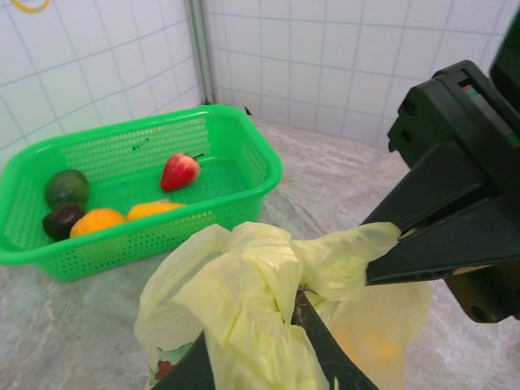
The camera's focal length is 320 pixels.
* **width (the red fruit @ column 181, row 171) (centimetres):** 5.9
* **Euclidean the red fruit @ column 181, row 171–the green basket @ column 122, row 158 (centimetres):** 12.4
